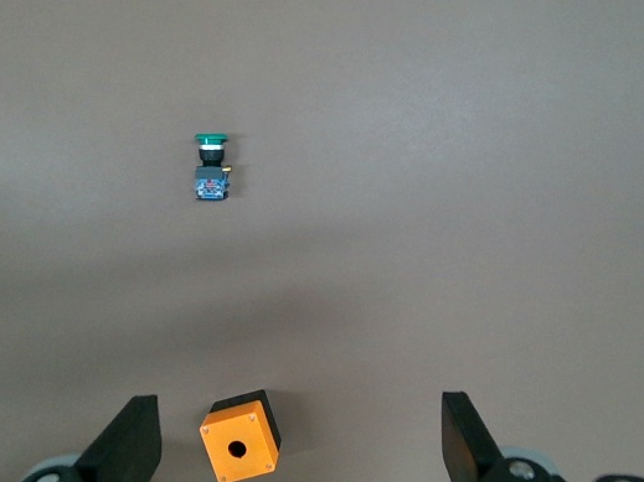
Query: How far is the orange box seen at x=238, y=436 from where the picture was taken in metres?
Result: The distance between the lens and the orange box seen at x=238, y=436 is 0.584 m.
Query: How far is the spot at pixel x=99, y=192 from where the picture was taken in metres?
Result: The distance between the lens and the spot at pixel x=99, y=192 is 0.610 m.
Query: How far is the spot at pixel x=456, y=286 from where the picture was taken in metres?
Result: The distance between the lens and the spot at pixel x=456, y=286 is 0.605 m.
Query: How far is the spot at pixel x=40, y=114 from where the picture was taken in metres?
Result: The distance between the lens and the spot at pixel x=40, y=114 is 0.598 m.
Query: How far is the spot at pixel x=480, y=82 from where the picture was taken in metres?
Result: The distance between the lens and the spot at pixel x=480, y=82 is 0.564 m.
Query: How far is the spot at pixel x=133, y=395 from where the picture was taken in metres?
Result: The distance between the lens and the spot at pixel x=133, y=395 is 0.651 m.
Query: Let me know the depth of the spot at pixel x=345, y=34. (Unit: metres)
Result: The image puts the spot at pixel x=345, y=34 at a depth of 0.563 m.
